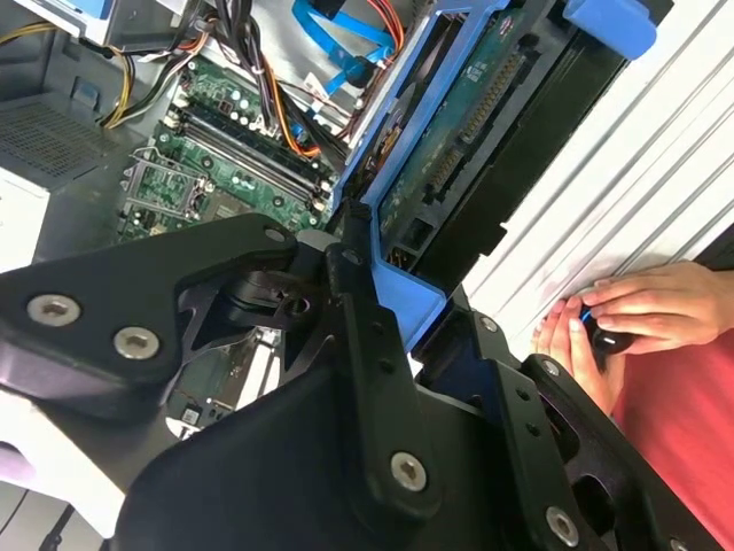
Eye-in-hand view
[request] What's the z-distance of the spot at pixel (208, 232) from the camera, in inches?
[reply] About 3.8 in.
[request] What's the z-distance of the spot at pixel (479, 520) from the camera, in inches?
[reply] Depth: 2.7 in.
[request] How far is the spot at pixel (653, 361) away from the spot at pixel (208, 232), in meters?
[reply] I'd say 0.734 m.
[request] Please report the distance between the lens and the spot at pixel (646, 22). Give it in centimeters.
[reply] 9.5 cm.
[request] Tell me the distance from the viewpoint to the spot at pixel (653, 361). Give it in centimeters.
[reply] Roughly 65.8 cm.
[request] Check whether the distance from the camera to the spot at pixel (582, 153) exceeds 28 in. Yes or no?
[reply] No
